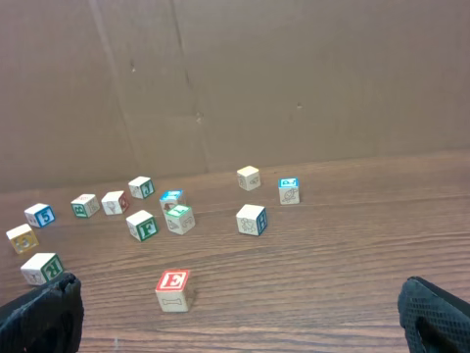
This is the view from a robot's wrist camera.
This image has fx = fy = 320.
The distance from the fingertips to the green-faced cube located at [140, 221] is 0.394 m.
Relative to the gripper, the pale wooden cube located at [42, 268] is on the left.
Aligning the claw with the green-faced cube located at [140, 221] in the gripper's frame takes 0.157 m to the left and 0.178 m down.
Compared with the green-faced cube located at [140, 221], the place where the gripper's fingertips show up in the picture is lower.
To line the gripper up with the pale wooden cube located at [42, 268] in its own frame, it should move 0.256 m to the left and 0.195 m down.
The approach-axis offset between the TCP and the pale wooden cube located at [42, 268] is 0.234 m.
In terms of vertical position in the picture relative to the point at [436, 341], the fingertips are further up.
